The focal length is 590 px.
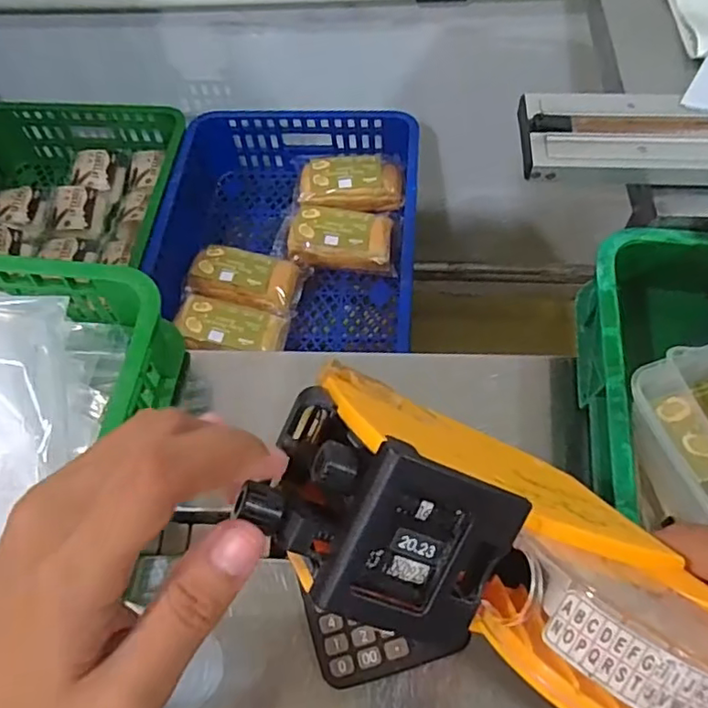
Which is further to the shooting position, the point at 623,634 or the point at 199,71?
the point at 199,71

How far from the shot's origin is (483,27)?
3.826 ft

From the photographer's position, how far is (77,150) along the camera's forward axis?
1178mm

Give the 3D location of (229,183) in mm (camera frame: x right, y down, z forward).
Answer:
(-248, -338, 1164)

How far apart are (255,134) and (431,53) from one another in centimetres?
43.9

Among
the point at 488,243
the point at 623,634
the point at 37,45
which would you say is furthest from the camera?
the point at 488,243

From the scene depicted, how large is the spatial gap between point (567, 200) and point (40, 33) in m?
1.270

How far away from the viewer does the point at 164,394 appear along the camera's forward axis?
0.548 meters

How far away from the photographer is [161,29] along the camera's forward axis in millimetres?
1180

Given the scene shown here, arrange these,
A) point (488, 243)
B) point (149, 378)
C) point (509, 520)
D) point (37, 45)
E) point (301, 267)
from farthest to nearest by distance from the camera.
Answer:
point (488, 243)
point (37, 45)
point (301, 267)
point (149, 378)
point (509, 520)

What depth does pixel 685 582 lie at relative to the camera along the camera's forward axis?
212 millimetres

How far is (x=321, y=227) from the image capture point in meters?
1.030

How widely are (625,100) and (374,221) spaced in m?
0.520

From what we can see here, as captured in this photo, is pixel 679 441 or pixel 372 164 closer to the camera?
pixel 679 441

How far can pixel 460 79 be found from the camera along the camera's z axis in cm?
127.6

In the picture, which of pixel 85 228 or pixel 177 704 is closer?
pixel 177 704

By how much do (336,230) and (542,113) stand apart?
1.731 ft

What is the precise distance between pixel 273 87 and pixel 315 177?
1.173 feet

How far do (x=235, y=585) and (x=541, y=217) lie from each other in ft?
5.206

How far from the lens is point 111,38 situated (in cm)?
119.7

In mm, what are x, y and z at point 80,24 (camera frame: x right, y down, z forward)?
(-549, -661, 1176)

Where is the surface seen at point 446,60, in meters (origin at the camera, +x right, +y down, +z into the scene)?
(0.198, -0.625, 1.251)

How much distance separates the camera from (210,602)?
162mm
